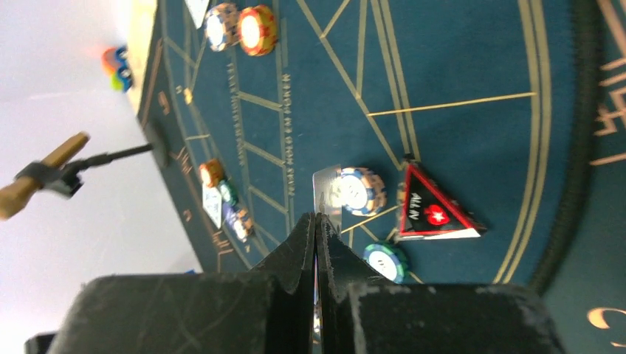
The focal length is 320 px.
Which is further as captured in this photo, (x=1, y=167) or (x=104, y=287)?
(x=1, y=167)

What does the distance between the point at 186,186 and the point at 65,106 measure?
1.421ft

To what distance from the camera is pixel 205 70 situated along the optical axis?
426 millimetres

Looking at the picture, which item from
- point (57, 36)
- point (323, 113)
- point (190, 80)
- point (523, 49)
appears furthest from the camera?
point (57, 36)

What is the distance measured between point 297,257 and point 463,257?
0.166 m

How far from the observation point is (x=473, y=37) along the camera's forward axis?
168 mm

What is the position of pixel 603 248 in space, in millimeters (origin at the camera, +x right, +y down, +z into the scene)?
(142, 34, 158)

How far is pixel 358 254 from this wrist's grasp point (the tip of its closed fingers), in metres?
0.166

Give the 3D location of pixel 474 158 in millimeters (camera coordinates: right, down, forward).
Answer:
(92, -14, 189)

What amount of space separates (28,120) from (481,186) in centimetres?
99.6

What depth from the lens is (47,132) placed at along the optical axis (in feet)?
2.559

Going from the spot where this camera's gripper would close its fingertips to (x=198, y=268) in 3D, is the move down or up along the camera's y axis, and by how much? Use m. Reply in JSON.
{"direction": "down", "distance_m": 0.204}

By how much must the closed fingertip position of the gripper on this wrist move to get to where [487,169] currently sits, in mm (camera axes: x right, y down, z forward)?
(100, -33, 36)

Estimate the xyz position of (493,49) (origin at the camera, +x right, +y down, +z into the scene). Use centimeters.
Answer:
(8.9, -6.8, 16.2)

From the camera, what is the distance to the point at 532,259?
18.1cm

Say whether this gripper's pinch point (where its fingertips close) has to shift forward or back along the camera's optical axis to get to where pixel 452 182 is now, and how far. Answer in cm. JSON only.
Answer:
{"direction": "forward", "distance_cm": 5.7}

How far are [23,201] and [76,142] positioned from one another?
171 millimetres

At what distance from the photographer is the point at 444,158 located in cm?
20.3

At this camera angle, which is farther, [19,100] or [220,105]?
[19,100]

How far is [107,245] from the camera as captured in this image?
790 millimetres

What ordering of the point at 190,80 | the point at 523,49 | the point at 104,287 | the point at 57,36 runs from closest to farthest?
the point at 104,287 < the point at 523,49 < the point at 190,80 < the point at 57,36

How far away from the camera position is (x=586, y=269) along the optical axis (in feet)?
0.544

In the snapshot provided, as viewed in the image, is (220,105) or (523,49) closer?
(523,49)

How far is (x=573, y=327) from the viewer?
0.180 m

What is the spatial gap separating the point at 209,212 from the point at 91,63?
19.65 inches

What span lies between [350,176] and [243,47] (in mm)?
194

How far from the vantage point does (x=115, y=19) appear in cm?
65.3
